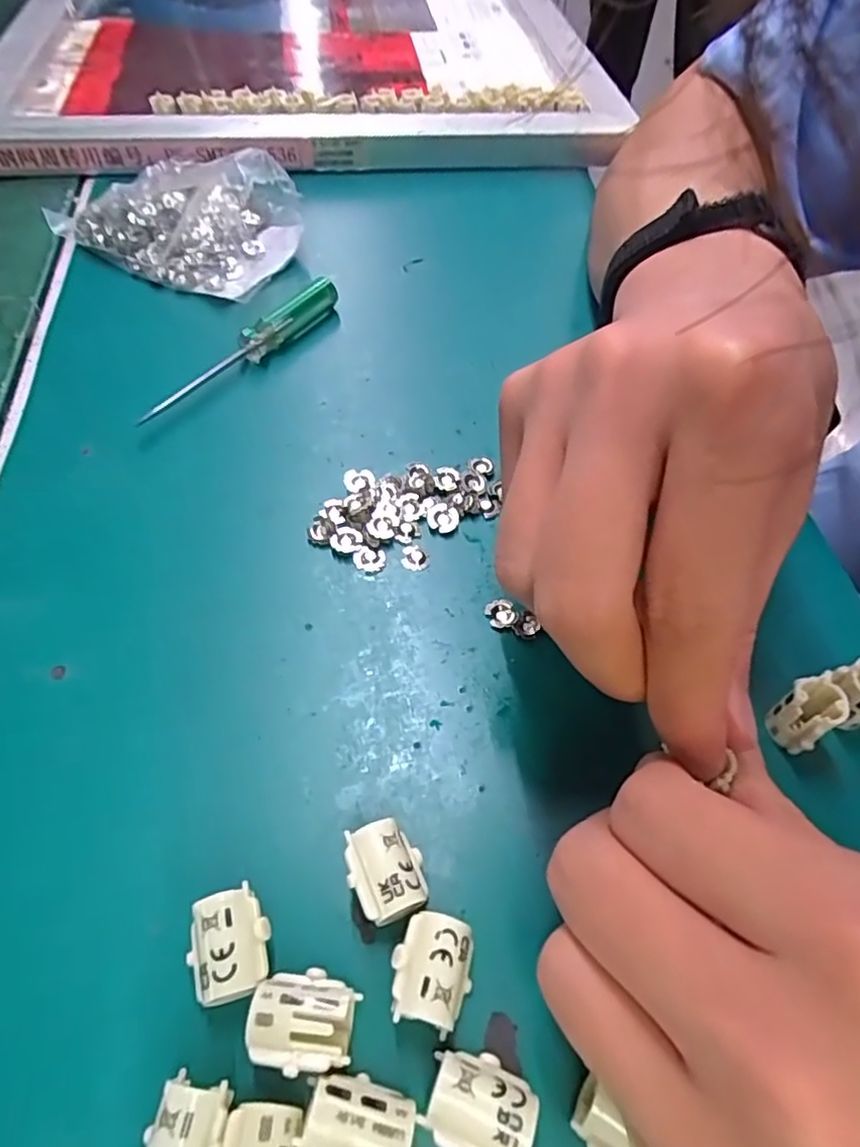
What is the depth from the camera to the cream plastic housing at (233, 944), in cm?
15.5
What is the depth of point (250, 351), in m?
0.278
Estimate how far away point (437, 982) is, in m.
0.146
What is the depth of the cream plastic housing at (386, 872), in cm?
16.6
